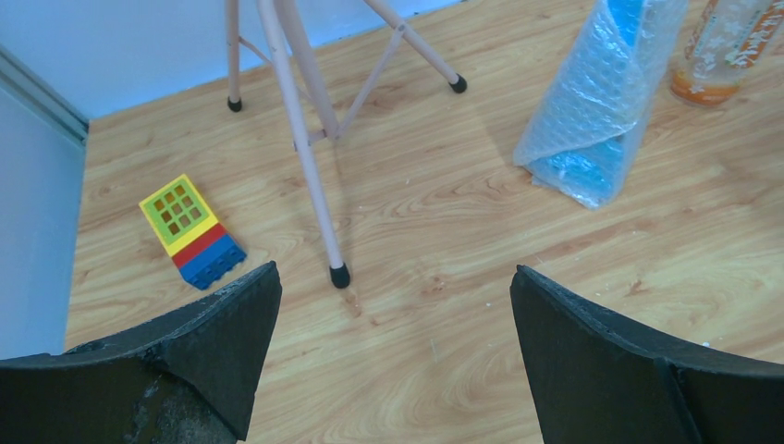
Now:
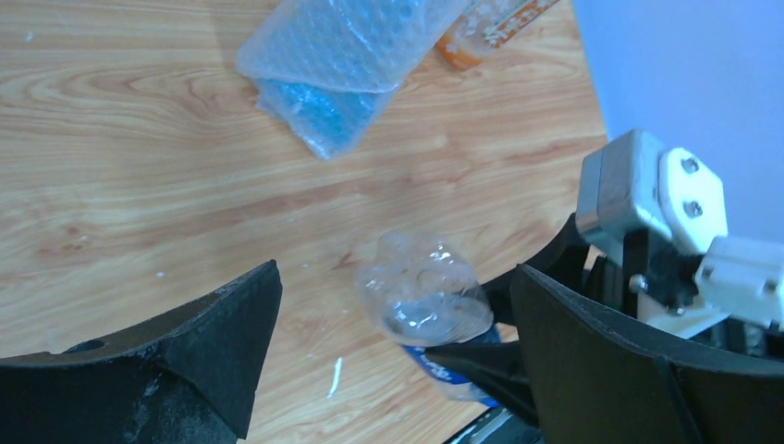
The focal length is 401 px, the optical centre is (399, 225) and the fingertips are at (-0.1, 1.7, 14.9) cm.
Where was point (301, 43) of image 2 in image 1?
[553, 124]
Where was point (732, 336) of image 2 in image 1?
out of view
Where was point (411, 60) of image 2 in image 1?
[639, 98]
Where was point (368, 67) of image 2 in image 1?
[606, 118]
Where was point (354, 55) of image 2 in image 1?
[593, 114]
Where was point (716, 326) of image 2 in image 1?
out of view
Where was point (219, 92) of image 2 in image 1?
[506, 182]
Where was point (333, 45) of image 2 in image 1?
[575, 114]
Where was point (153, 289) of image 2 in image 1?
[485, 314]
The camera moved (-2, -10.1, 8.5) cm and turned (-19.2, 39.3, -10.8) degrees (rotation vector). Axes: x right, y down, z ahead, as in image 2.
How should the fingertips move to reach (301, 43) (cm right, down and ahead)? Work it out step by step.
In image 1: (553, 124)
Lens distortion: small
With the camera's turn undone = (553, 124) rotated by (19.2, -39.3, 10.8) degrees = (300, -28)
Disparity in y = -28 - 43 = -71 px
Pixels from centre = -28 - 225 = -253 px
Depth = (focal length · move down - pixels from centre · move ahead) / disparity = (401 · (-10.1) - (-253) · 8.5) / (-71) = (-4050.1 - (-2150.5)) / (-71) = -1899.6 / (-71) = 26.8 cm
Right of the camera = (x - centre x) · depth / focal length = (301 - 399) · 26.8 / 401 = -6.5 cm
Down from the camera = (y - centre y) · depth / focal length = (43 - 225) · 26.8 / 401 = -12.2 cm
From the fingertips = (right, down, depth) - fingertips = (-6.5, -12.2, 26.8) - (-0.1, 1.7, 14.9) = (-6.4, -13.9, 11.9) cm
Would the fingertips close on that exact spot? no
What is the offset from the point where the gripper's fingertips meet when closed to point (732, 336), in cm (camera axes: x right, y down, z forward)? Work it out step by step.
In image 1: out of view, so can't triangulate
Depth ≈ 16.9 cm
Right of the camera ≈ 14.3 cm
Down from the camera ≈ 4.7 cm
From the fingertips = (right, down, depth) - fingertips = (14.3, 4.7, 16.9) - (-0.1, 1.7, 14.9) = (14.4, 3.0, 2.0) cm
Would the fingertips close on that exact spot? no
